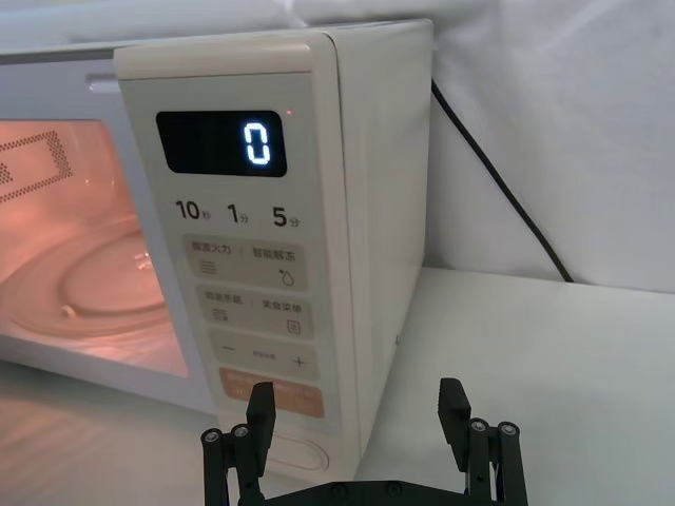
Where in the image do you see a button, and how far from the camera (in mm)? (301, 456), 239 millimeters
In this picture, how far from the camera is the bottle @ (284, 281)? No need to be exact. no bottle in view
